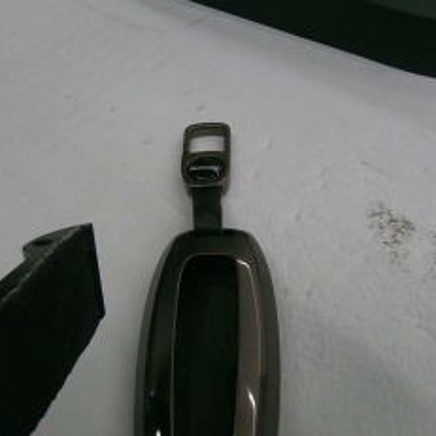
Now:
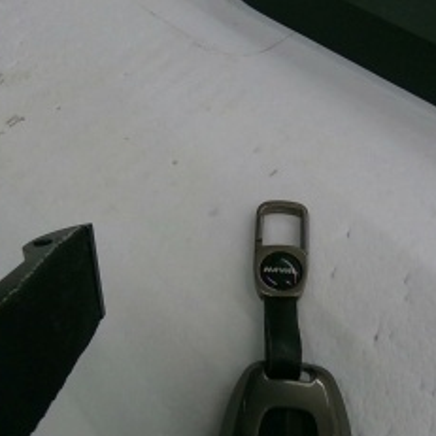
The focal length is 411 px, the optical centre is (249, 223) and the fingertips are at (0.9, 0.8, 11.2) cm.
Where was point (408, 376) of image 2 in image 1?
[327, 242]
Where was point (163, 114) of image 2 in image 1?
[101, 76]
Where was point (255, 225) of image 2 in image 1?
[183, 143]
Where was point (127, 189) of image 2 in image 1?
[68, 132]
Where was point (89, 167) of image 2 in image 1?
[34, 119]
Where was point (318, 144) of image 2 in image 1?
[239, 85]
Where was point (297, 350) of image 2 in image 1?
[219, 220]
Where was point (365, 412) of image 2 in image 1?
[289, 272]
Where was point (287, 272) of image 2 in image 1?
[211, 169]
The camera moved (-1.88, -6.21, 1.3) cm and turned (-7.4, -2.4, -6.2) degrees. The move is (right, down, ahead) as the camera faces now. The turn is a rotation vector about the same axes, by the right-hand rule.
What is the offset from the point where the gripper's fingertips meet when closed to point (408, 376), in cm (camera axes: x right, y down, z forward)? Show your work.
Same point in image 1: (327, 242)
Lens distortion: small
Corrected for the turn = (327, 242) rotated by (7.4, 2.4, 6.2) degrees = (345, 198)
Disparity in y = 198 - 376 = -178 px
Pixels from centre = 198 - 223 = -25 px
Depth = (focal length × move down - pixels from centre × move ahead) / disparity = (411 × (-6.21) - (-25) × 1.3) / (-178) = (-2552.31 - (-32.5)) / (-178) = -2519.81 / (-178) = 14.2 cm
Right of the camera = (x - centre x) × depth / focal length = (408 - 249) × 14.2 / 411 = 5.5 cm
Down from the camera = (y - centre y) × depth / focal length = (376 - 223) × 14.2 / 411 = 5.3 cm
From the fingertips = (right, down, depth) - fingertips = (5.5, 5.3, 14.2) - (0.9, 0.8, 11.2) = (4.6, 4.5, 3.0) cm
Between the fingers? no
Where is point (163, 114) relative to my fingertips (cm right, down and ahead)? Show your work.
Same point in image 1: (101, 76)
Lens distortion: small
Corrected for the turn = (101, 76) rotated by (7.4, 2.4, 6.2) degrees = (132, 0)
Disparity in y = 0 - 114 = -114 px
Pixels from centre = 0 - 223 = -223 px
Depth = (focal length × move down - pixels from centre × move ahead) / disparity = (411 × (-6.21) - (-223) × 1.3) / (-114) = (-2552.31 - (-289.9)) / (-114) = -2262.41 / (-114) = 19.8 cm
Right of the camera = (x - centre x) × depth / focal length = (163 - 249) × 19.8 / 411 = -4.1 cm
Down from the camera = (y - centre y) × depth / focal length = (114 - 223) × 19.8 / 411 = -5.3 cm
From the fingertips = (right, down, depth) - fingertips = (-4.1, -5.3, 19.8) - (0.9, 0.8, 11.2) = (-5.0, -6.1, 8.6) cm
Between the fingers? no
